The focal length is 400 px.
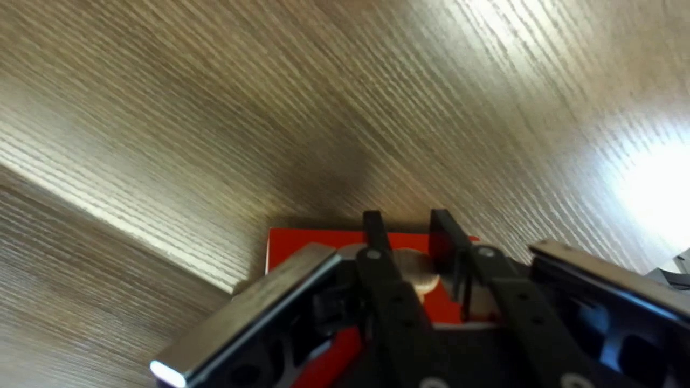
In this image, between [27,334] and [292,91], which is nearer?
[292,91]

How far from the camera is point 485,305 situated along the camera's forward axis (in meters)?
0.109

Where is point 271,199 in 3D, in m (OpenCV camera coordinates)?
(-0.039, 0.002, 0.210)

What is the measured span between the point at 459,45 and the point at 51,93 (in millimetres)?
180

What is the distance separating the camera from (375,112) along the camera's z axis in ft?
0.627

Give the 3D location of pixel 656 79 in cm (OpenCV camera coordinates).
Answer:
(15.6, -5.8, 19.9)

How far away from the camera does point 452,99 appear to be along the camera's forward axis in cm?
19.2

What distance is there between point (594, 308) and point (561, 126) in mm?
123

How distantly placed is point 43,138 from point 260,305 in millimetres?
150

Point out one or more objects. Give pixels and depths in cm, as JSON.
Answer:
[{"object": "round wooden drawer knob", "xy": [416, 269], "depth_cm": 16.7}]

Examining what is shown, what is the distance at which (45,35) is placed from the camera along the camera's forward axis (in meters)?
0.159

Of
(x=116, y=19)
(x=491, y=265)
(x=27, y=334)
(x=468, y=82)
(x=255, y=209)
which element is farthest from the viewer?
(x=27, y=334)

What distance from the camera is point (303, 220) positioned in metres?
0.219

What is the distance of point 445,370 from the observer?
73 millimetres

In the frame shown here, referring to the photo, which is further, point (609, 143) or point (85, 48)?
point (609, 143)

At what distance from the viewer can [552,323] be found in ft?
0.288

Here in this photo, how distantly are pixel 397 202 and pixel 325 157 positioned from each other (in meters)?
0.049

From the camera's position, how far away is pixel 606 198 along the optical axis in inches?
9.24
